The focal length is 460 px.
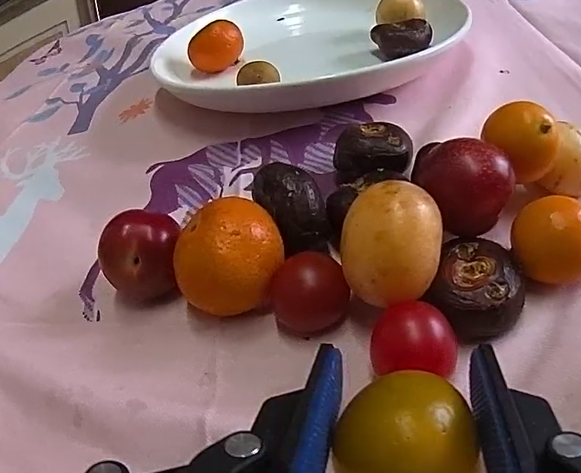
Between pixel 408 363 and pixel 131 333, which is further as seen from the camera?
pixel 131 333

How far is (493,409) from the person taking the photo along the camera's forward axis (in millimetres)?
82

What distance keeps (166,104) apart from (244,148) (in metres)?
0.109

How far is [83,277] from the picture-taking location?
0.229m

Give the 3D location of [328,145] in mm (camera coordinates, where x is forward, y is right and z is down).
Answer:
(264, 21, -52)

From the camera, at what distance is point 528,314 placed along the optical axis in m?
0.156

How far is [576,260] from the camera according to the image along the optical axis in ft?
0.485

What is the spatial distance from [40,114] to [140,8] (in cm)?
31.5

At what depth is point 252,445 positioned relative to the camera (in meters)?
0.078

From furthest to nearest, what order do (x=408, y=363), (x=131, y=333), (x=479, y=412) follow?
(x=131, y=333) → (x=408, y=363) → (x=479, y=412)

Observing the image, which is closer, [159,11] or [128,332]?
[128,332]

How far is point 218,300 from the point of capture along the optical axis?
17.4cm

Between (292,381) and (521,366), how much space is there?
0.082 metres

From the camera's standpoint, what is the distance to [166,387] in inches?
6.70

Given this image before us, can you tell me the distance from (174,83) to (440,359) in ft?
0.781

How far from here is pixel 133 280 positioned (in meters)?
0.191

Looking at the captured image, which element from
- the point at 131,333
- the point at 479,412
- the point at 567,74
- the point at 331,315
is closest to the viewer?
the point at 479,412

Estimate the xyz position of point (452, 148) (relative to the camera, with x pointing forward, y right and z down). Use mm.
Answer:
(163, 60, -33)

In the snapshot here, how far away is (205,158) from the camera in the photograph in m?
0.283

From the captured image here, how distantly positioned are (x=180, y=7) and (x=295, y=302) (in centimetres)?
57.1

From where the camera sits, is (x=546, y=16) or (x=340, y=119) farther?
(x=546, y=16)

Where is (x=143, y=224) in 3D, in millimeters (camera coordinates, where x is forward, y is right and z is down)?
(194, -64, -5)

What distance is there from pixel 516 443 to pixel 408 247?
0.271 feet
